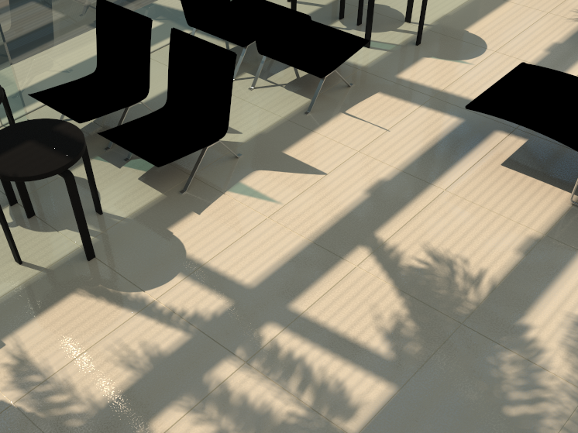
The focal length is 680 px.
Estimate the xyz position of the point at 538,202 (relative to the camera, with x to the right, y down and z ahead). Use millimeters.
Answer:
(1873, -89, 5282)

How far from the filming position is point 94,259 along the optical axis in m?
4.75

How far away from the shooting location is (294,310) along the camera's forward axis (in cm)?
438

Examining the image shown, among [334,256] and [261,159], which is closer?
[334,256]

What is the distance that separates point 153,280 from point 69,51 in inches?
113

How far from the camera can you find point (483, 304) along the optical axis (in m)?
4.44

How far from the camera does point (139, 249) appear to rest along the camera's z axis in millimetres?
4832

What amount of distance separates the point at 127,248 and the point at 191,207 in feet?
2.08

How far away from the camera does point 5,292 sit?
177 inches

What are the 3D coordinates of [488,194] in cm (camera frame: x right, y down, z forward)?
(152, -15, 535)

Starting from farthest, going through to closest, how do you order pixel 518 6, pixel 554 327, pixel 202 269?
pixel 518 6, pixel 202 269, pixel 554 327

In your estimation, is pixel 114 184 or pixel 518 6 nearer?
pixel 114 184

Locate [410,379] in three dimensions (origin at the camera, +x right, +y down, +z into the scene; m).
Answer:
(0.72, 0.96, 3.95)

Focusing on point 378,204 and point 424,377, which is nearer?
point 424,377

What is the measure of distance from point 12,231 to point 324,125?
2.78 metres

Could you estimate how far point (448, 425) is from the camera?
3704 millimetres

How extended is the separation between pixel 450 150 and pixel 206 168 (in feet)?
6.62

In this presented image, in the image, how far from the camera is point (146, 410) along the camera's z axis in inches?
147

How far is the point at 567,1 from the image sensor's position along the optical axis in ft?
26.4

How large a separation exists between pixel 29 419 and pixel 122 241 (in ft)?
5.20

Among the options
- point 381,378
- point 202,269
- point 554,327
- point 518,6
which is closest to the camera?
point 381,378

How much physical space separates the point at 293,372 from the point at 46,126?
237cm

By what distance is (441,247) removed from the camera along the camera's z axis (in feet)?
16.0
